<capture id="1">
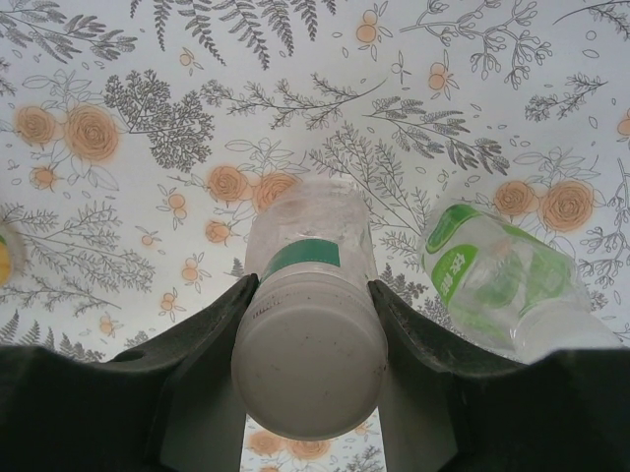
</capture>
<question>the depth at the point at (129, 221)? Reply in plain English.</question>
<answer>Looking through the camera, the point at (129, 221) is about 12.0 inches away.</answer>
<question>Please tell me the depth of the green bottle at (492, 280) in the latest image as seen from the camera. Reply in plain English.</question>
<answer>The distance from the camera to the green bottle at (492, 280) in the latest image comes out to 7.3 inches.</answer>
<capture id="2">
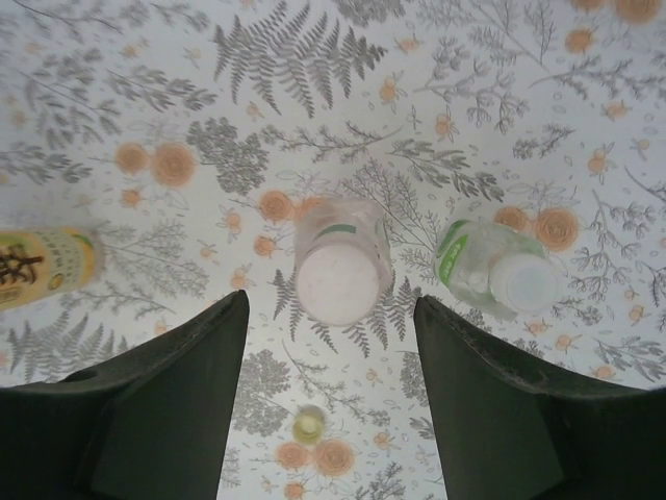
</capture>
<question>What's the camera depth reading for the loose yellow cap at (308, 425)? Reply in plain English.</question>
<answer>Measured from the camera, the loose yellow cap at (308, 425) is 15.9 inches away.</answer>
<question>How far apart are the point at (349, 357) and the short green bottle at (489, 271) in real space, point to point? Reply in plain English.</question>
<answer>The actual distance between the point at (349, 357) and the short green bottle at (489, 271) is close to 7.7 inches.</answer>
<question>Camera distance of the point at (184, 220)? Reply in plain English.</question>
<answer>The camera is separated from the point at (184, 220) by 15.5 inches.</answer>
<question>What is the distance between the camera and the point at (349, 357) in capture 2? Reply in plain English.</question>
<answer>The distance from the camera to the point at (349, 357) in capture 2 comes out to 15.5 inches.</answer>
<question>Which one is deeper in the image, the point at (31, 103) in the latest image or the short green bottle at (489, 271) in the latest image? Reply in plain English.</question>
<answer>As for the short green bottle at (489, 271) in the latest image and the point at (31, 103) in the latest image, the farther away is the point at (31, 103) in the latest image.</answer>
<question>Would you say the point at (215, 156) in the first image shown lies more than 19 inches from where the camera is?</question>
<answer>no</answer>
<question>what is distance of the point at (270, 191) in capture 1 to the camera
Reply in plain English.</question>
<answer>The depth of the point at (270, 191) in capture 1 is 11.6 inches.</answer>
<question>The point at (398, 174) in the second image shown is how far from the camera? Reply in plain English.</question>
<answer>The range from the camera to the point at (398, 174) in the second image shown is 14.7 inches.</answer>
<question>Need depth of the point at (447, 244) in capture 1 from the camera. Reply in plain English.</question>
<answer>Relative to the camera, the point at (447, 244) in capture 1 sits at a depth of 9.4 inches.</answer>
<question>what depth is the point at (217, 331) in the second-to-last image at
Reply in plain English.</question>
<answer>The estimated depth of the point at (217, 331) in the second-to-last image from the camera is 3.5 inches.</answer>
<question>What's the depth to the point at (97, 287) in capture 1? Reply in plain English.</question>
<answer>Relative to the camera, the point at (97, 287) in capture 1 sits at a depth of 12.7 inches.</answer>
